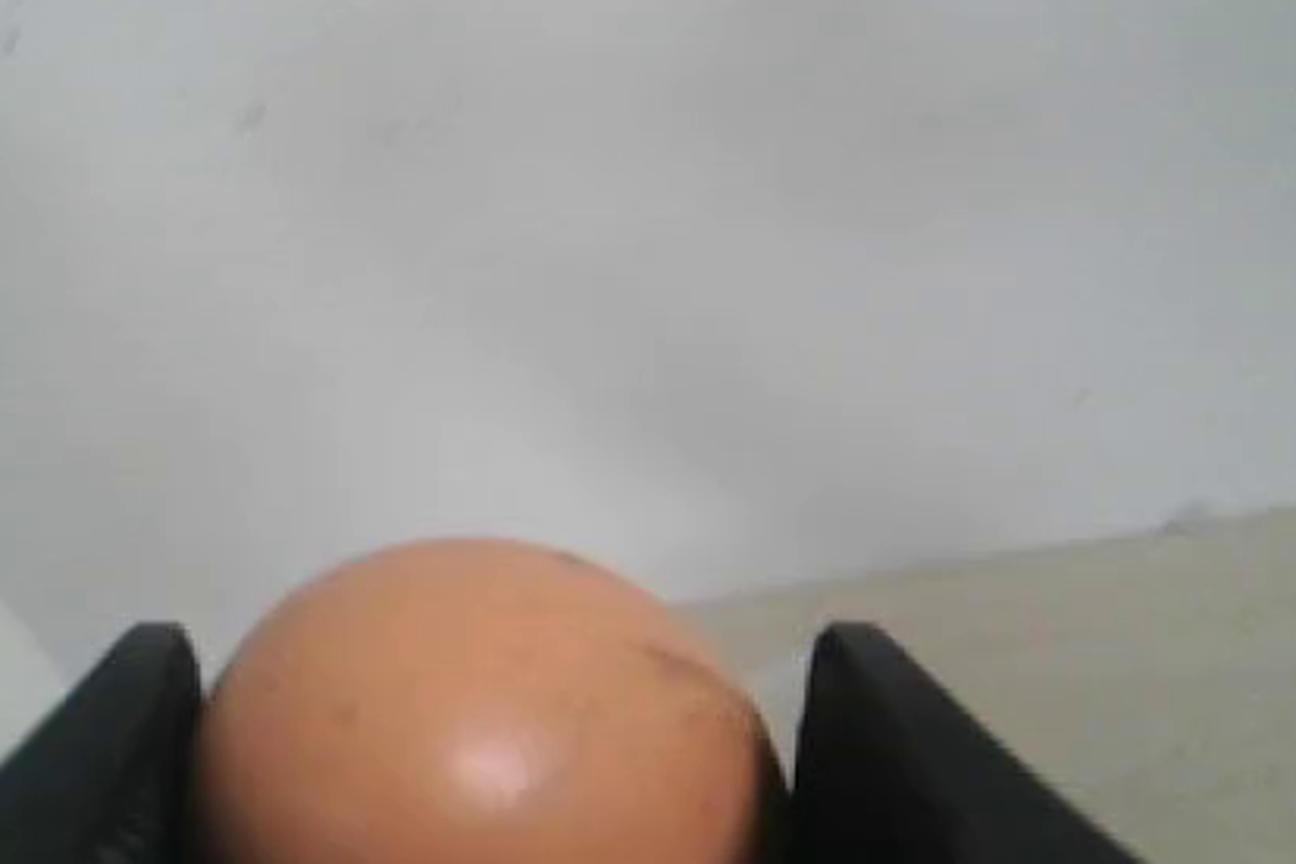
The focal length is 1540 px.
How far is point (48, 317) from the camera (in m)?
0.805
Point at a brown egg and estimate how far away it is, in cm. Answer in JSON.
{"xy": [493, 802], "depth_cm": 9.6}
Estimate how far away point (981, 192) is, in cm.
53.6
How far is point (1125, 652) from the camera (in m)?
0.570
